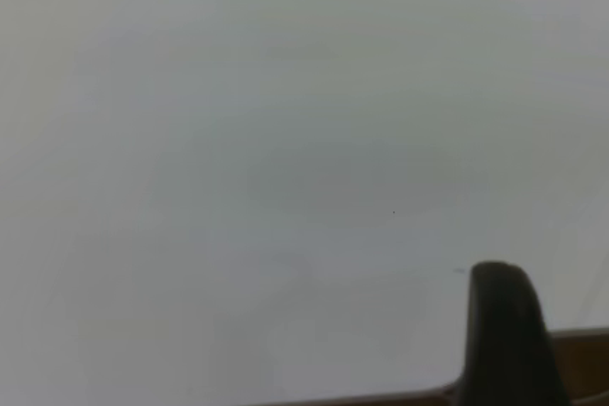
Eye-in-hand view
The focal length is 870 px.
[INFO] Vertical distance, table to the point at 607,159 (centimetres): 0.0
